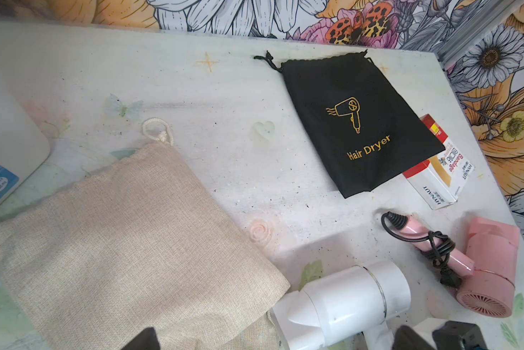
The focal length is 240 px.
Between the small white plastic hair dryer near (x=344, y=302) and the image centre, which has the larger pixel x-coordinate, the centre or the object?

The object.

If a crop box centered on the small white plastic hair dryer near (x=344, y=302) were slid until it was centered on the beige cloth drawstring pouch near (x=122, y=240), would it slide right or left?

Left.

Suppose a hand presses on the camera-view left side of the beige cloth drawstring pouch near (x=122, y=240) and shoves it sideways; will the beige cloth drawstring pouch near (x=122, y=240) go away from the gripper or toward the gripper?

Toward the gripper.

